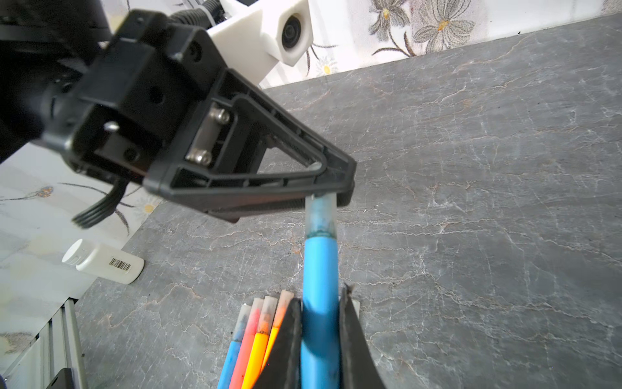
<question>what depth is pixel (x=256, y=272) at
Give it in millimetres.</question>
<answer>Approx. 306 mm</answer>
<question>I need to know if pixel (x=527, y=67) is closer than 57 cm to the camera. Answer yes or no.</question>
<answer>Yes</answer>
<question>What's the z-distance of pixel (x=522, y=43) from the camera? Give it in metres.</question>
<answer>Approx. 0.324 m</answer>
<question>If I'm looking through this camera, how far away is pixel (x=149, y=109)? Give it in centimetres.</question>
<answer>Approx. 8.9 cm</answer>
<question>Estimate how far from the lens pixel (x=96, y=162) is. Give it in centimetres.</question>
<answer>Approx. 8.3 cm</answer>
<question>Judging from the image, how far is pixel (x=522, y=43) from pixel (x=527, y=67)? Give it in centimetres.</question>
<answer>Approx. 6.0 cm</answer>
